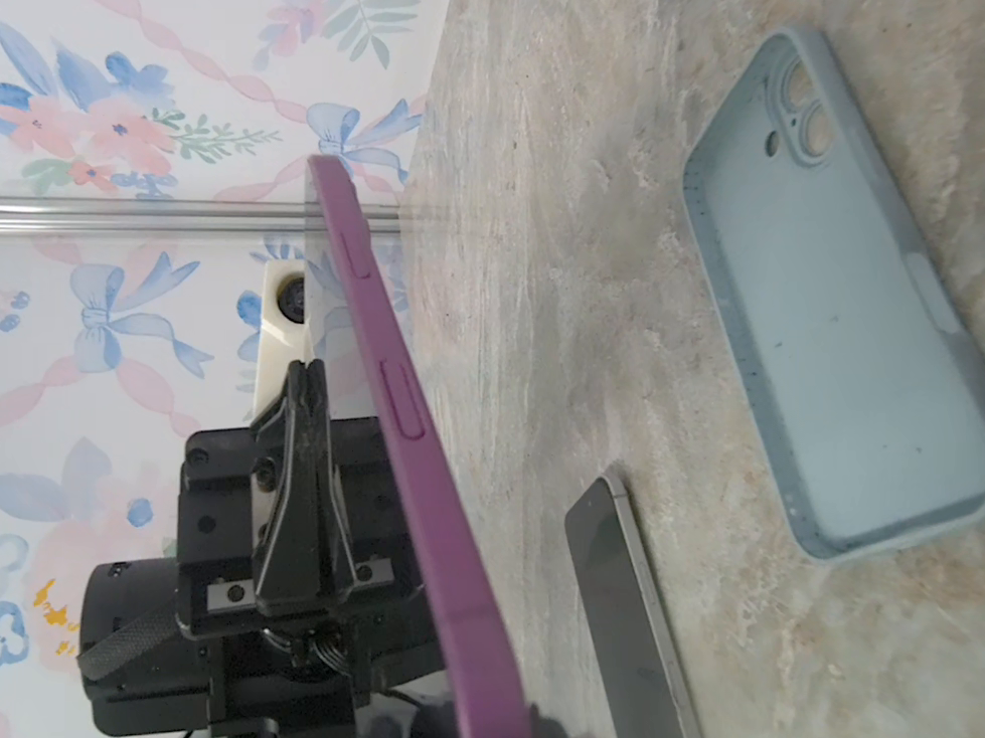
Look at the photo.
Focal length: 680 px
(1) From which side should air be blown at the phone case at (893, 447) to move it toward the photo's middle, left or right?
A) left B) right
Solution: B
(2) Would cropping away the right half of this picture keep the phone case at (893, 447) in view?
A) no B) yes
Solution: A
